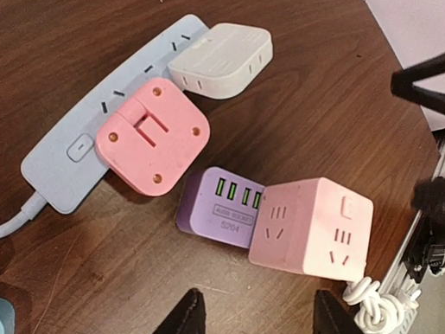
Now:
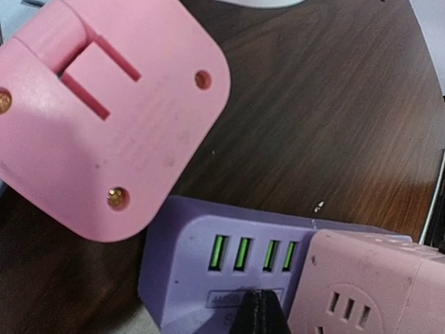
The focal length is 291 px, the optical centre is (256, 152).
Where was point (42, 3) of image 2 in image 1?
[123, 94]
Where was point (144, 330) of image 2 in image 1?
[162, 266]
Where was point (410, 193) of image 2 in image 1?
[382, 212]
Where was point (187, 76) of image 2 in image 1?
[188, 130]
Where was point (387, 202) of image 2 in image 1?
hidden
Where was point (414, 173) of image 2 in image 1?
[387, 196]
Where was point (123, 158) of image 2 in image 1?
[161, 162]
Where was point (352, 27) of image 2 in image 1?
[322, 84]
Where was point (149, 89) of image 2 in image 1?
[171, 135]
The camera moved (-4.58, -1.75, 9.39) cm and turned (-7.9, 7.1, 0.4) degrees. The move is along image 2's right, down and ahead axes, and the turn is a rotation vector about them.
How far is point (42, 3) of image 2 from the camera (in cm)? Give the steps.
Same point in image 1: (123, 94)
Lens distortion: too large to triangulate
Depth by eye ≈ 6.1 cm
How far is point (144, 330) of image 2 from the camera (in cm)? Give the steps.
Same point in image 1: (162, 266)
Lens distortion: too large to triangulate
Depth by eye ≈ 10.1 cm
